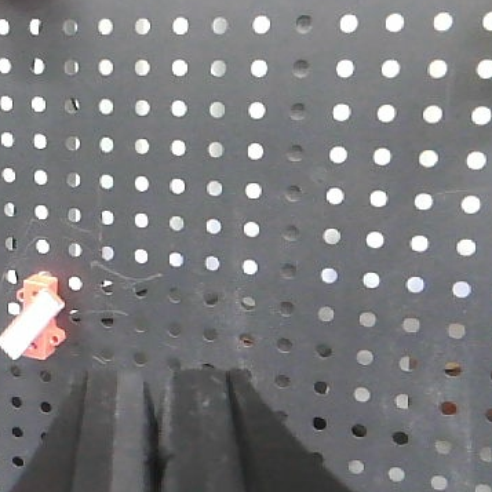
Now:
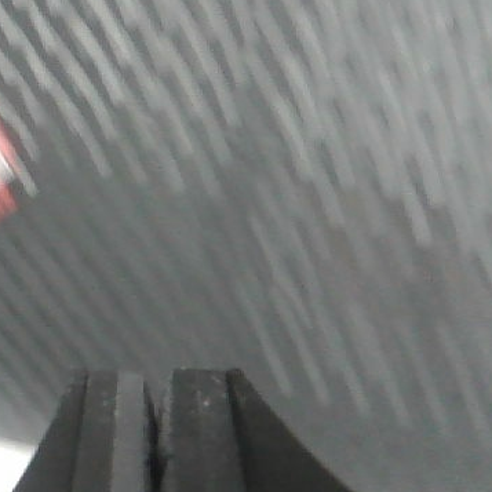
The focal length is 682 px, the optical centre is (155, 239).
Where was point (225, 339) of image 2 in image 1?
hidden
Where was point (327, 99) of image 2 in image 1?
[364, 250]
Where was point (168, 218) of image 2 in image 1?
[233, 367]
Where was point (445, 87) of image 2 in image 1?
[474, 230]
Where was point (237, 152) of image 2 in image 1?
[289, 302]
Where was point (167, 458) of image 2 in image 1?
on the gripper
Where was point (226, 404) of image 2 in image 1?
on the gripper
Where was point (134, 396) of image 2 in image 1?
on the gripper
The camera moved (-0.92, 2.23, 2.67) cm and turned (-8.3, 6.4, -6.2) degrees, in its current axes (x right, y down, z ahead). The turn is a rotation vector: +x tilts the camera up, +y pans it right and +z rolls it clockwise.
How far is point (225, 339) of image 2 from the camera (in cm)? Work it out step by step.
Same point in image 1: hidden, so can't triangulate
Depth ≈ 29.0 cm
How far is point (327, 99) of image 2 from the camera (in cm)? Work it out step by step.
Same point in image 1: (364, 250)
Lens distortion: small
With the camera's turn undone = (364, 250) rotated by (8.3, -6.4, 6.2) degrees = (287, 170)
Disparity in y = 170 − 99 = 71 px
Pixels from centre = 170 − 239 = -69 px
Depth = (focal length × move down − pixels from centre × move ahead) / disparity = (682 × 2.23 − (-69) × 2.67) / 71 = (1520.86 − (-184.23)) / 71 = 1705.09 / 71 = 24.0 cm
